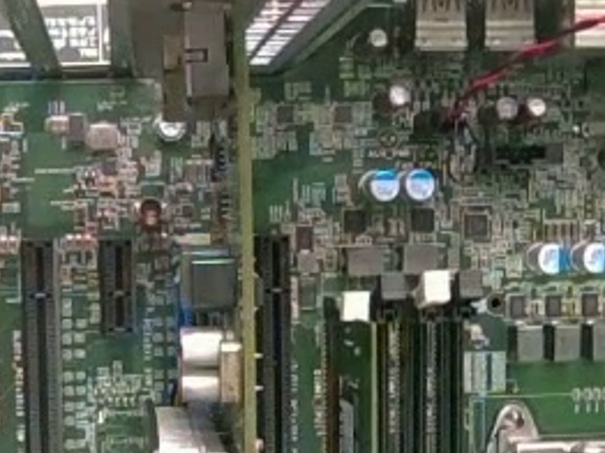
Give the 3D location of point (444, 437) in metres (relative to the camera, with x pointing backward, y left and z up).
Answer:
(-0.256, -0.038, -0.058)

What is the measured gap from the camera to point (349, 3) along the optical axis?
0.17 m

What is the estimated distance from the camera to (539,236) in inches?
10.37

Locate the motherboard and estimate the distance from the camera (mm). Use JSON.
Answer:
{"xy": [525, 181], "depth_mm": 262}

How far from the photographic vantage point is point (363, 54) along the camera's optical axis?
25.2 cm

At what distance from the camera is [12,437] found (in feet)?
0.77

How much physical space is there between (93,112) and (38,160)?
20mm

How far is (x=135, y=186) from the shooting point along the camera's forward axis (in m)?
0.24

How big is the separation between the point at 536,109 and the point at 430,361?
0.07 m

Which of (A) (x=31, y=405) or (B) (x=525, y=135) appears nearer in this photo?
(A) (x=31, y=405)

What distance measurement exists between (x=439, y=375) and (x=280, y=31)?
0.359 feet

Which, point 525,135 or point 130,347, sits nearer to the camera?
point 130,347

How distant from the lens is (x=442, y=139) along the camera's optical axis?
25.7cm

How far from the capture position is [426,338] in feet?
0.83

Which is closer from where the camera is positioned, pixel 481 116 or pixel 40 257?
pixel 40 257

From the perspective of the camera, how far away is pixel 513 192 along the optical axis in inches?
10.29

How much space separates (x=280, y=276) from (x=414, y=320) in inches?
1.49

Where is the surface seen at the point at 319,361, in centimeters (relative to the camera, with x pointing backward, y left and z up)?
(-24.9, -0.4, -3.7)
